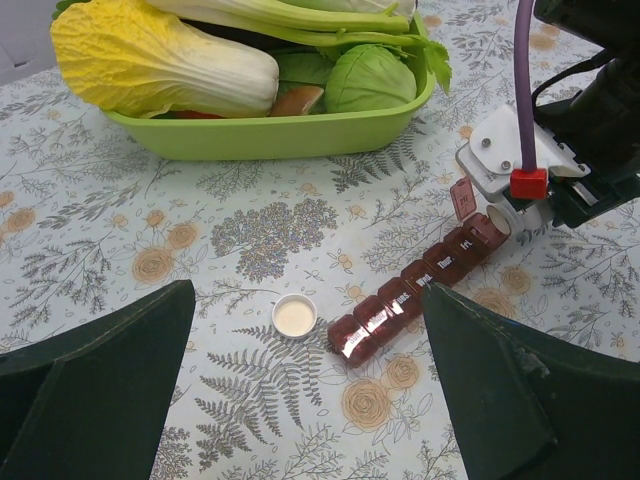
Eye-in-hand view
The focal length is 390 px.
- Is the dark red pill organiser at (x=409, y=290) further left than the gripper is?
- no
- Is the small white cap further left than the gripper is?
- yes
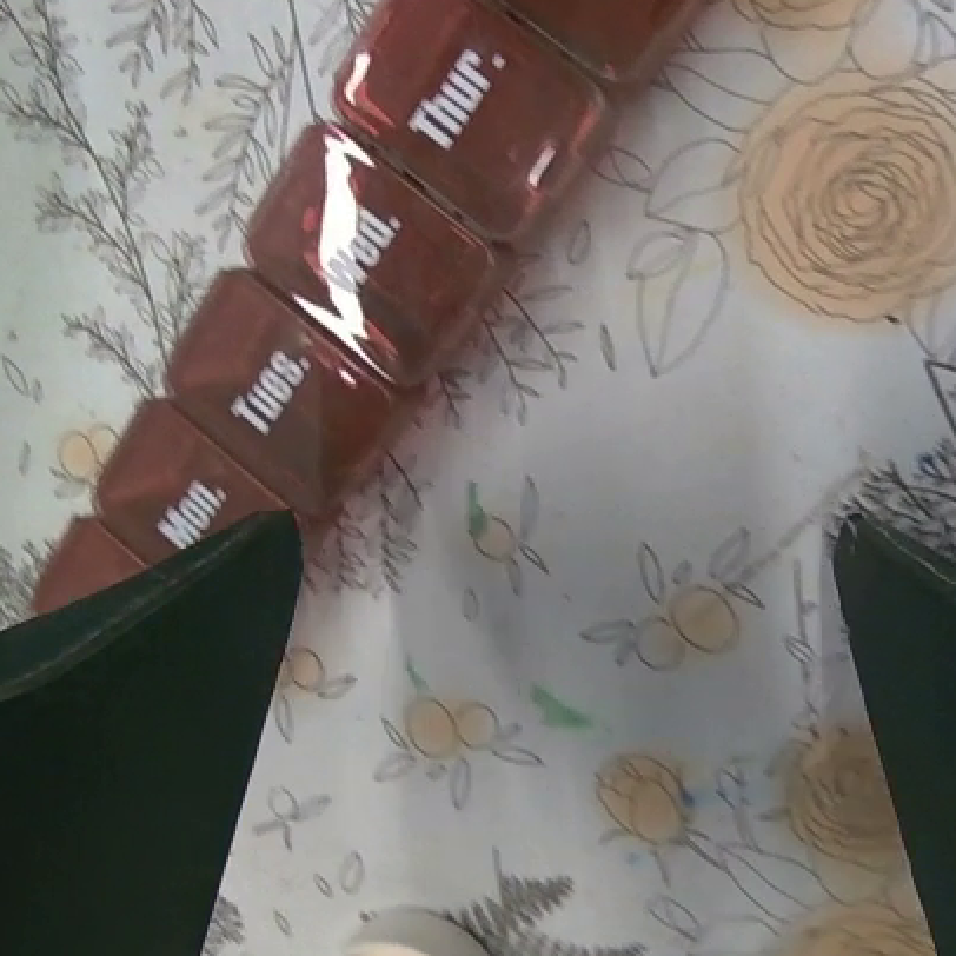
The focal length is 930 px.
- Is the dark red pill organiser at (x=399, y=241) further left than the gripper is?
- yes
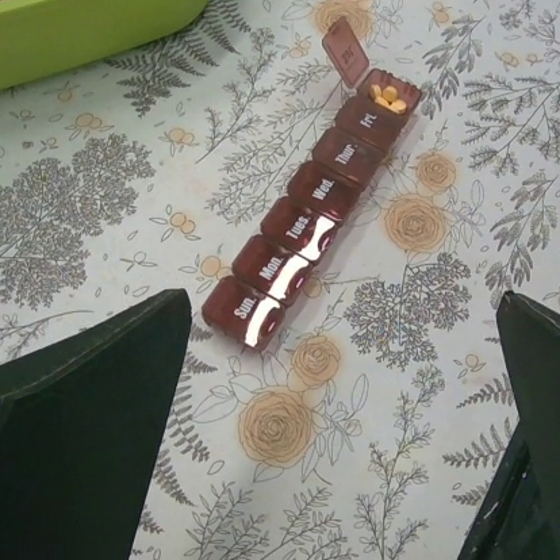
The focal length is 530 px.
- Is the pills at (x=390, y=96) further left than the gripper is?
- no
